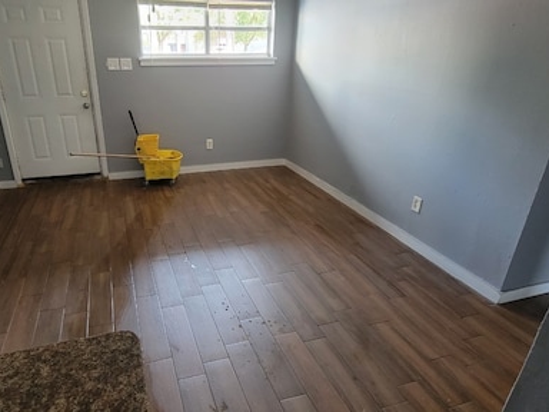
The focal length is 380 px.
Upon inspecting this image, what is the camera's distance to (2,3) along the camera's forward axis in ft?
10.4

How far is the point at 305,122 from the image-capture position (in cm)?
432

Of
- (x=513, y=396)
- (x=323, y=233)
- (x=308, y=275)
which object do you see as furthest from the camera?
(x=323, y=233)

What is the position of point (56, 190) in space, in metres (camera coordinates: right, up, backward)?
(-2.25, 0.15, -3.65)

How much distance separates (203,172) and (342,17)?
2.15m

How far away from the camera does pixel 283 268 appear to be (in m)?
2.62

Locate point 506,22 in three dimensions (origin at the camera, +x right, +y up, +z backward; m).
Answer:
(1.21, 0.97, -2.18)

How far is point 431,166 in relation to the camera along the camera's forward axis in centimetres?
280

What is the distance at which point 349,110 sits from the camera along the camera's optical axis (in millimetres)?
3560

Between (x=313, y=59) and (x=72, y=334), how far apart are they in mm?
3415

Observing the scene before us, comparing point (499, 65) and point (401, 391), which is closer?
point (401, 391)

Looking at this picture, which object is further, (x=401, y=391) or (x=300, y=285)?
(x=300, y=285)

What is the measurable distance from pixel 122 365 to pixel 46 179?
4006mm

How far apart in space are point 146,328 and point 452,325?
1.66 metres

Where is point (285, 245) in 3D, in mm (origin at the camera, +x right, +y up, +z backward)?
(66, -300, -2919)

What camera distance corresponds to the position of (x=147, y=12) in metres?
3.68

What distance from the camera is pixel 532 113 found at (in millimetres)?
2135

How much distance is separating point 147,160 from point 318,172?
1808mm

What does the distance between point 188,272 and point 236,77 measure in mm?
2581

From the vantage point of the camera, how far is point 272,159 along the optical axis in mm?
4813

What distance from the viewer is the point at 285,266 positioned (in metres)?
2.63

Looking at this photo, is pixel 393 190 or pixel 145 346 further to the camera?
pixel 393 190

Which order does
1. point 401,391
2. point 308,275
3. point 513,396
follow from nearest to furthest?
point 513,396
point 401,391
point 308,275
